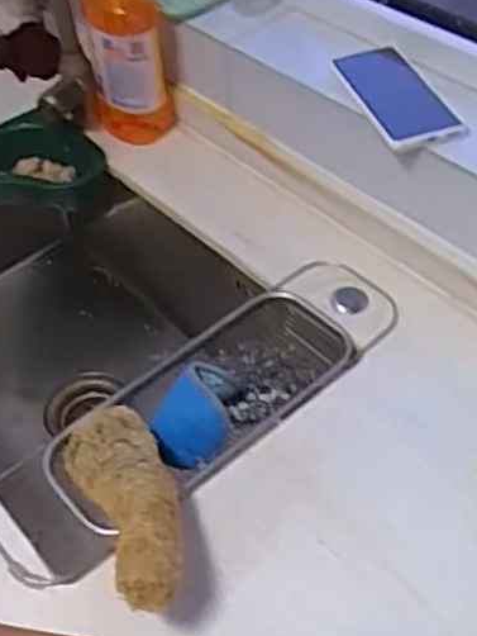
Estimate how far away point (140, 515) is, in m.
0.643
